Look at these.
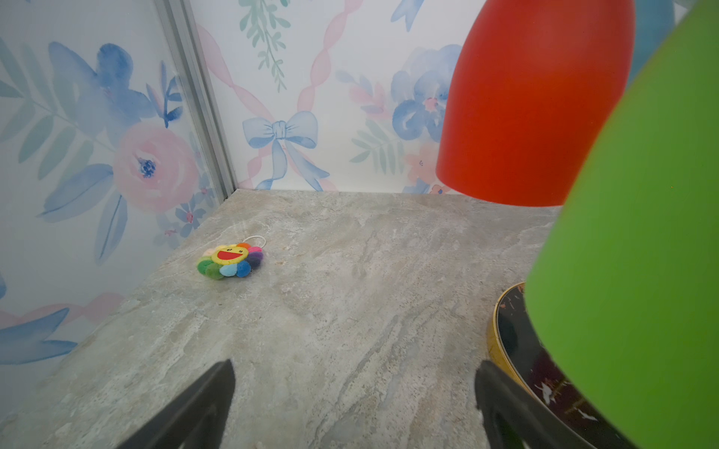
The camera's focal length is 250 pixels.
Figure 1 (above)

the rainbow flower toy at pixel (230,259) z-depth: 0.29 m
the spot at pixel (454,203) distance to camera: 0.43 m
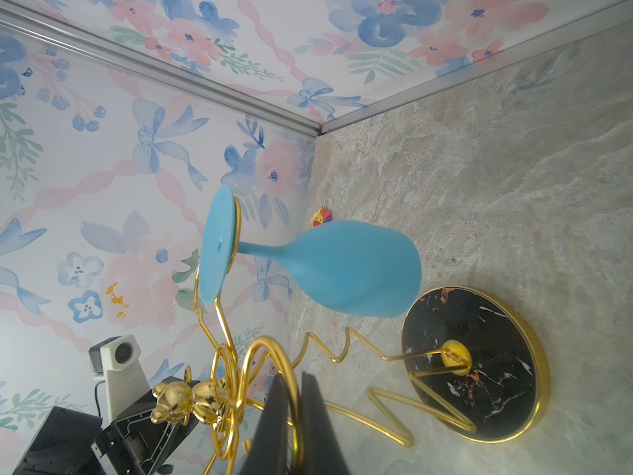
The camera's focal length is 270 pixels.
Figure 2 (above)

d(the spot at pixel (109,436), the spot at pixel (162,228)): 0.40 m
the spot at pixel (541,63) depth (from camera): 0.31 m
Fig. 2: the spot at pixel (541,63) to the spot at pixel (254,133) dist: 0.54 m
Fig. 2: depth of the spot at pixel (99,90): 0.49 m
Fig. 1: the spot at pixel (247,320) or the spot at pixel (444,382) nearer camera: the spot at pixel (444,382)
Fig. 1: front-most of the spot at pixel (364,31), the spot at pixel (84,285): the spot at pixel (84,285)
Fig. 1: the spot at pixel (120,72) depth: 0.32 m
